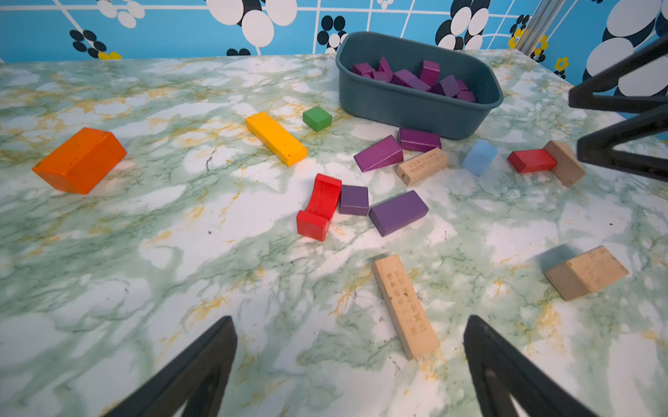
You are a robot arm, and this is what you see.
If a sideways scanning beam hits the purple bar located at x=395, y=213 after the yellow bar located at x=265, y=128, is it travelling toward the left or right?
right
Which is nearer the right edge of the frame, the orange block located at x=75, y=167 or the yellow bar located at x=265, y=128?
the yellow bar
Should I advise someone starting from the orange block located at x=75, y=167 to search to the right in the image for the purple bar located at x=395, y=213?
yes
